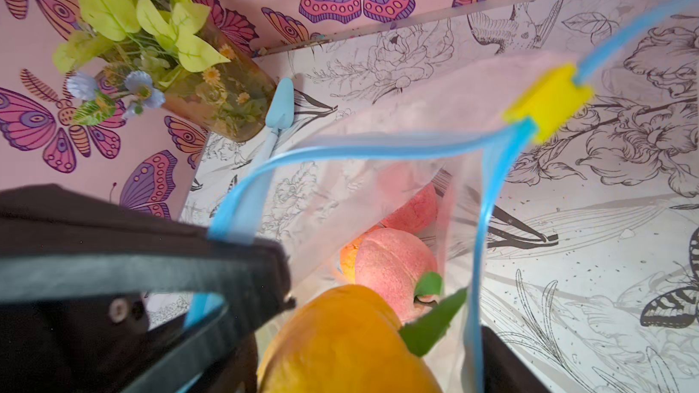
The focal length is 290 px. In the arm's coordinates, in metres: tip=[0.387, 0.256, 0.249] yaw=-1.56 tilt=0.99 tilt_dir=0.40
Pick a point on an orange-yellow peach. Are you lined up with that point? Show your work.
Orange-yellow peach: pixel (352, 370)
Going straight down, the gripper lands at: (365, 345)
Offset right in the picture ≈ 0.006 m (measured in the arm's xy plane; from this camera angle, the point appears left of the landing spot)
Offset up in the picture ≈ -0.004 m
Picture right, in the arm's axes = (cos(yaw), sin(yaw)) = (cos(-1.56), sin(-1.56)) = (0.011, -1.000)
Picture up, in the arm's axes = (-sin(yaw), cos(yaw)) = (1.000, 0.011)
Move = offset right × picture right + offset up × picture up = 0.006 × (0.011, -1.000) + (-0.004) × (1.000, 0.011) = (-0.004, -0.006) m
Target = tip + move = (0.387, 0.256) + (-0.004, -0.006) = (0.383, 0.250) m
Distance to move = √((-0.004)² + (-0.006)²) = 0.007 m
Lined up (within 0.02 m)? 0.007 < 0.02, so yes
